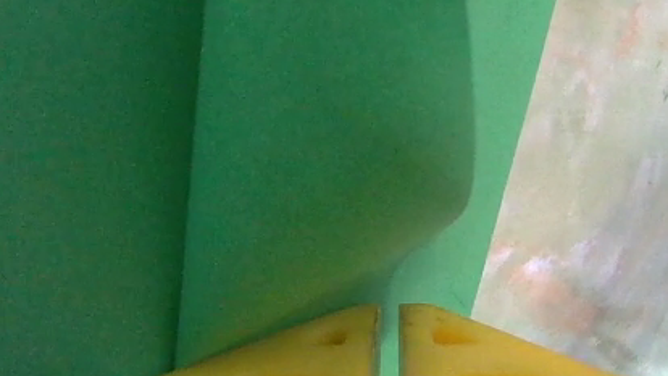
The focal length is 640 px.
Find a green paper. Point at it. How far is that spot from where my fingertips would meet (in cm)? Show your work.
Where the fingertips would meet: at (388, 294), depth: about 9.5 cm
Green paper: at (333, 162), depth: about 6.8 cm
Ahead = object depth - fingertip depth = 6.8 - 9.5 = -2.7 cm
Right of the fingertips: about -0.6 cm
Down from the fingertips: about -2.3 cm
Straight-line distance = sqrt(ahead^2 + right^2 + down^2) = sqrt((-2.7)^2 + (-0.6)^2 + (-2.3)^2) = 3.6 cm
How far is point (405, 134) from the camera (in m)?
0.070
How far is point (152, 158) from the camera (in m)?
0.062
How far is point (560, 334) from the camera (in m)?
0.166
